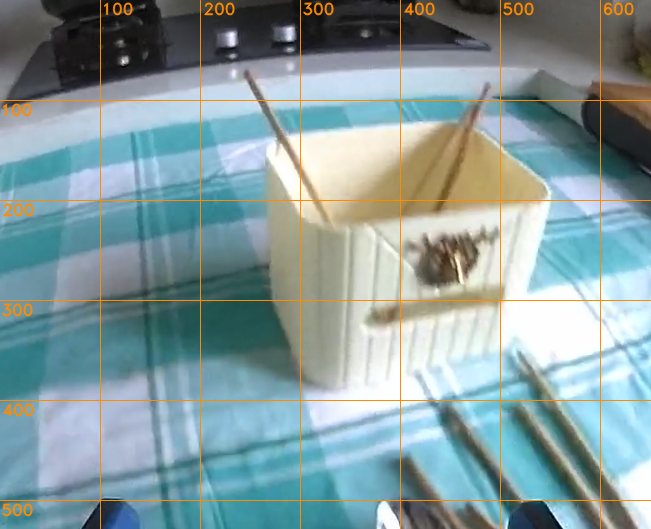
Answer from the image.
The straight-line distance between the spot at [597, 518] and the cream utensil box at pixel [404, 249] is 7.6 inches.
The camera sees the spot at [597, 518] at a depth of 11.1 inches.
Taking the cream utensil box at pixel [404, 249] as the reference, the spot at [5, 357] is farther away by 2.9 inches.
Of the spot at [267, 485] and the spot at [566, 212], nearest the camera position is the spot at [267, 485].
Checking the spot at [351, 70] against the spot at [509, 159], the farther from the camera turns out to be the spot at [351, 70].
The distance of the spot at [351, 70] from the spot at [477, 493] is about 23.5 inches.
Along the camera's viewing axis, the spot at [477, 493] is 11.9 inches out.
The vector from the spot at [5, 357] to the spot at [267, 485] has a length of 9.2 inches.
